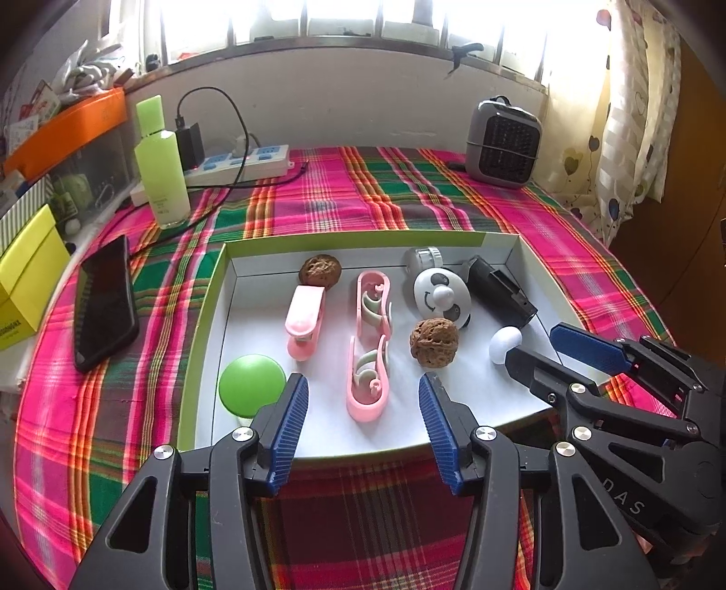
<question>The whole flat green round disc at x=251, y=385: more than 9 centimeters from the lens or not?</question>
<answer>yes</answer>
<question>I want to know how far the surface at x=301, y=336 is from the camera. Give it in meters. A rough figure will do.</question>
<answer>About 0.14 meters.</answer>
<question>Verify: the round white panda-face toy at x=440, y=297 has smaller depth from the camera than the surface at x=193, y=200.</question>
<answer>yes</answer>
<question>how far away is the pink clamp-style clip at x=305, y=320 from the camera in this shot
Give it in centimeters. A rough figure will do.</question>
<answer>Approximately 15 centimeters.</answer>
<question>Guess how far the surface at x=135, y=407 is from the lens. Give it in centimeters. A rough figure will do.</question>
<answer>Somewhere near 13 centimeters.</answer>
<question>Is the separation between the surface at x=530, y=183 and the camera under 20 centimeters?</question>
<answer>no</answer>
